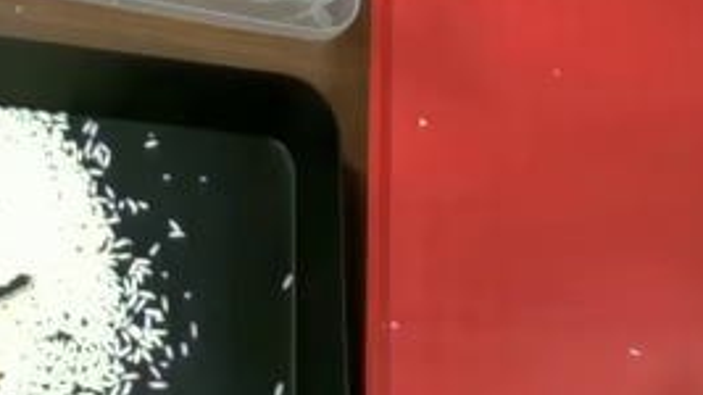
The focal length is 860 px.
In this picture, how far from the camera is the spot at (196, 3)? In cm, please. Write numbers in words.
Forty-one centimetres
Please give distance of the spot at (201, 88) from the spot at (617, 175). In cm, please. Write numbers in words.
Twenty-two centimetres
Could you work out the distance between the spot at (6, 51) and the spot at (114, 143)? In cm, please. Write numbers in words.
Six centimetres
